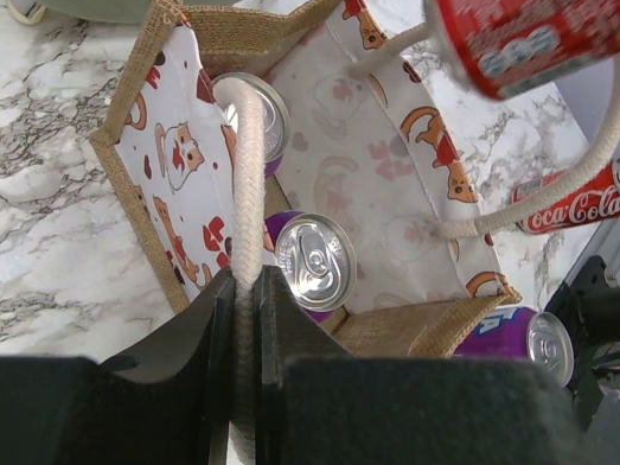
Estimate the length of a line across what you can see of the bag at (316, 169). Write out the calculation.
True size ≈ 20.7 cm
Edges: (146, 253), (437, 110)
Apparent size = sqrt((437 - 146)^2 + (253 - 110)^2) = 324 px
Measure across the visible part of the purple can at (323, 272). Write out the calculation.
True size ≈ 5.6 cm
Edges: (293, 211), (340, 305)
Apparent size = sqrt((340 - 293)^2 + (305 - 211)^2) = 105 px
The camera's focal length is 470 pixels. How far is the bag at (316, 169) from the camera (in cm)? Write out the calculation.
Depth = focal length * true size / apparent size = 470 * 20.7 / 324 = 30.0 cm
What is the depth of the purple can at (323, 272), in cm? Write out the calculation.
Depth = focal length * true size / apparent size = 470 * 5.6 / 105 = 25.1 cm
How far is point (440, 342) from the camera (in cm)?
24.9
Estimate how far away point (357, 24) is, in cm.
27.0
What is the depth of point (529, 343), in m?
0.33
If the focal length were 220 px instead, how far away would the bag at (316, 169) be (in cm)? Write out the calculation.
Depth = focal length * true size / apparent size = 220 * 20.7 / 324 = 14.1 cm
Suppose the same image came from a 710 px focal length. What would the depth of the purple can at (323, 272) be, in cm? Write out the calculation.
Depth = focal length * true size / apparent size = 710 * 5.6 / 105 = 37.9 cm
